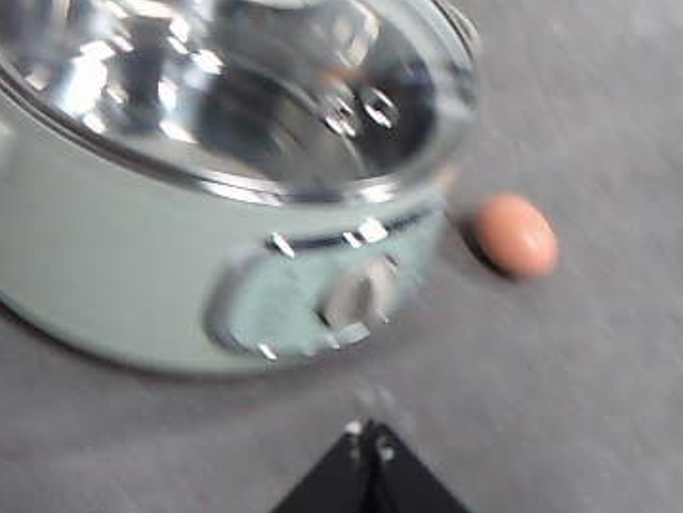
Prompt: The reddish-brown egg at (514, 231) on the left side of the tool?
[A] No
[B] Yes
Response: [A]

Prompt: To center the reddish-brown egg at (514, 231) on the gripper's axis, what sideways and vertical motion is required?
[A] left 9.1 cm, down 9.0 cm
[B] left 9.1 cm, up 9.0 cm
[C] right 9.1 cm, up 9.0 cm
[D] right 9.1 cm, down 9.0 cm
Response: [D]

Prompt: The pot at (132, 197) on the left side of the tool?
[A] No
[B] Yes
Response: [B]

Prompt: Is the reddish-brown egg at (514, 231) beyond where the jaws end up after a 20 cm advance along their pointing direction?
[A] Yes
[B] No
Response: [A]

